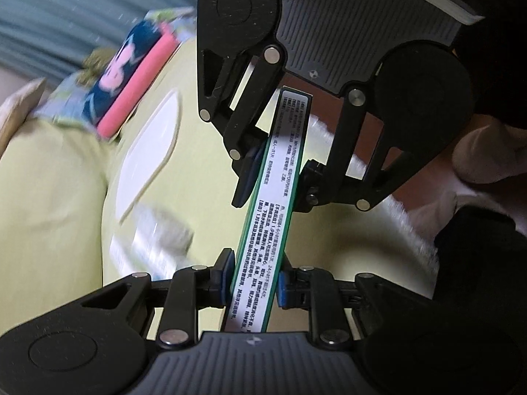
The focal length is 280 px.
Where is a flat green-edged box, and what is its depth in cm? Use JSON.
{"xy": [275, 206], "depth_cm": 12.6}
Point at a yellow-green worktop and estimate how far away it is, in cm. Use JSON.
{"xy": [46, 210], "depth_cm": 60.5}
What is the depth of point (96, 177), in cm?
88.1
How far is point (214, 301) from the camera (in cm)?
10.6
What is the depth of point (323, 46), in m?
0.09
